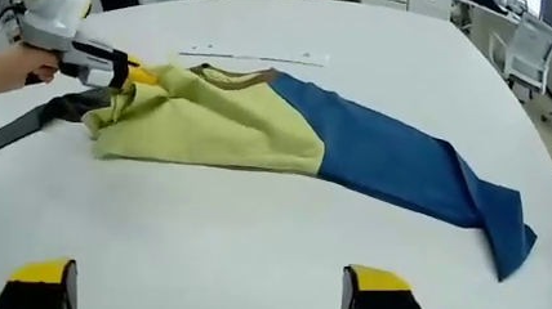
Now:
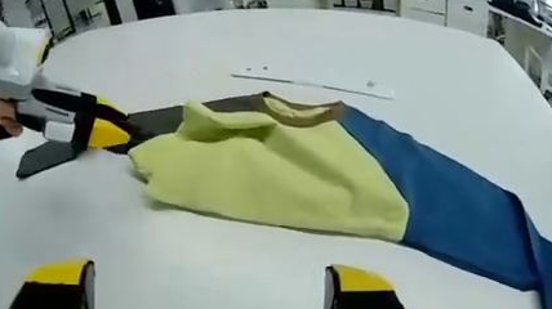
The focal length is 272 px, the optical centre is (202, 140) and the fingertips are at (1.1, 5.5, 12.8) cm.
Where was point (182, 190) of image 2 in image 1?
[127, 144]
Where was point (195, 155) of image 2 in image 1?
[139, 116]
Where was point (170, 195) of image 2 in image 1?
[117, 148]
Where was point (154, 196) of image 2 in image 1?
[103, 150]
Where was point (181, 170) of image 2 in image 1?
[126, 129]
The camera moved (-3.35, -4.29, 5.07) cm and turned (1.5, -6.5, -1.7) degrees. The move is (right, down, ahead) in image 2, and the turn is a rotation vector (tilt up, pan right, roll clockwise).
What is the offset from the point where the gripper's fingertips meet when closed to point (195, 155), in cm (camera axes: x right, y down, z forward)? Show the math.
Match in image 1: (139, 116)
Lens distortion: small
Without the rotation = (139, 116) rotated by (-1.5, 6.5, 1.7) degrees = (172, 122)
Disparity in y = 122 - 155 = -33 px
Pixels from centre = 122 - 140 = -18 px
Depth = (focal length * move down - pixels from centre * move ahead) / disparity = (272 * (-4.29) - (-18) * 5.07) / (-33) = (-1166.88 - (-91.26)) / (-33) = -1075.62 / (-33) = 32.6 cm
Right of the camera = (x - centre x) * depth / focal length = (195 - 202) * 32.6 / 272 = -0.8 cm
Down from the camera = (y - centre y) * depth / focal length = (155 - 140) * 32.6 / 272 = 1.8 cm
From the fingertips = (right, down, depth) - fingertips = (-0.8, 1.8, 32.6) - (1.1, 5.5, 12.8) = (-1.9, -3.7, 19.8) cm
If I closed now, would that point be between the fingertips? no
